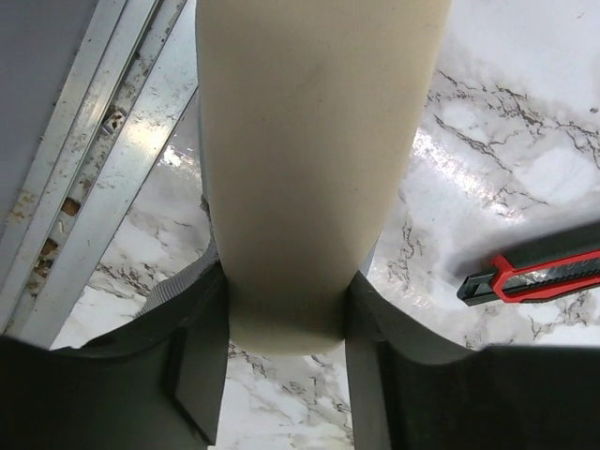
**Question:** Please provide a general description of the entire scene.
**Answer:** Two dark gripper fingers are positioned around the rounded end of a smooth, beige, elongated object above a white surface with grey marble-like veining. A worn metal rail with grooves runs diagonally along the left side, and a black and red cutter lies on the right. Part of a grey item is also visible behind the beige object.

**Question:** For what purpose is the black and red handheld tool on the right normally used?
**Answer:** It appears to be a utility cutter, which is normally used for cutting materials such as paper, cardboard or tape.

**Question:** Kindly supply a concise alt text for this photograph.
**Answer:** A robotic or hand-held gripper at a smooth beige object over a marble-patterned surface, with a metal rail and a cutter nearby.

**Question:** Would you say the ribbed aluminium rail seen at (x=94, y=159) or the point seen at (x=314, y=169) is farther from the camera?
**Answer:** ribbed aluminium rail

